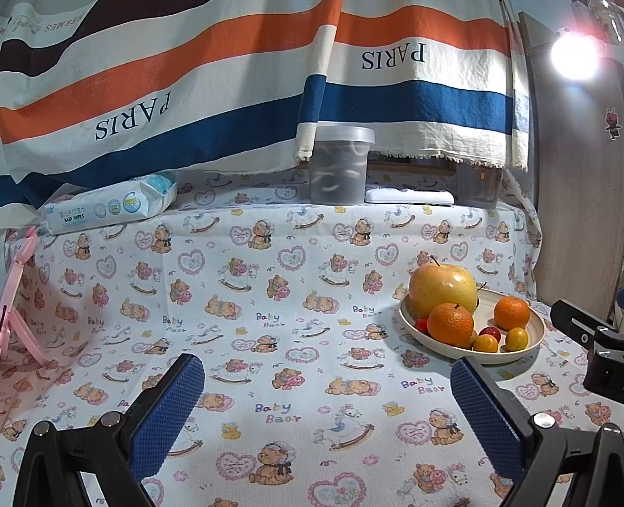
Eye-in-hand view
Comparing the spot at (316, 306) with the spot at (495, 346), the object at greater depth is the spot at (316, 306).
The estimated depth of the spot at (184, 410) from the camera is 82 mm.
The spot at (342, 442) lies at roughly 180 mm from the camera.
The spot at (342, 442) lies at a distance from the spot at (316, 306) of about 222 mm.
The spot at (175, 257) sits 350 mm from the camera.
The range offset of the spot at (206, 91) beyond the spot at (259, 473) is 174 mm.
